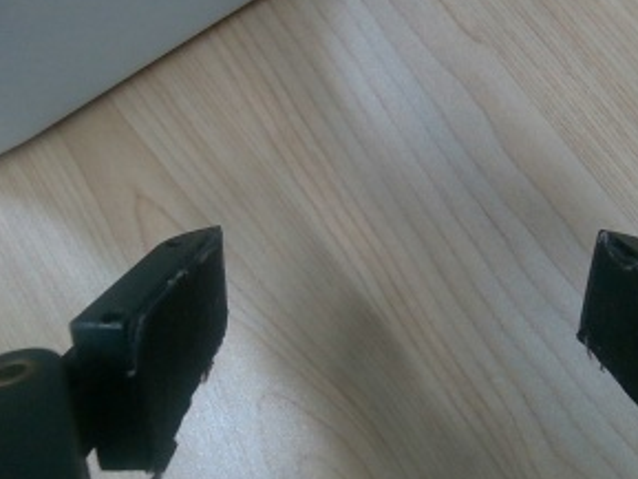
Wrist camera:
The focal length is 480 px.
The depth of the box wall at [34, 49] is 13.0 cm.
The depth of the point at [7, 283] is 15.9 cm.
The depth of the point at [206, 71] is 16.9 cm.
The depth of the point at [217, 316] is 9.6 cm.
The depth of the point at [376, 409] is 14.7 cm.
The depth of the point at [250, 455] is 14.6 cm.
